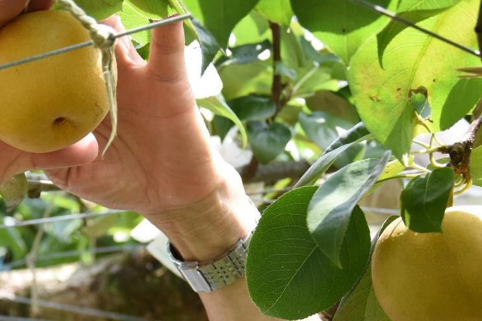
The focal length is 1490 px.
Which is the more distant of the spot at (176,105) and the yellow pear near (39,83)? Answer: spot at (176,105)
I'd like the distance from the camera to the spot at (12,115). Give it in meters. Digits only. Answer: 0.919
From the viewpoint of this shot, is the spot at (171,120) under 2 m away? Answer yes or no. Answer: yes
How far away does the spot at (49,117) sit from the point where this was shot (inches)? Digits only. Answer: 36.2
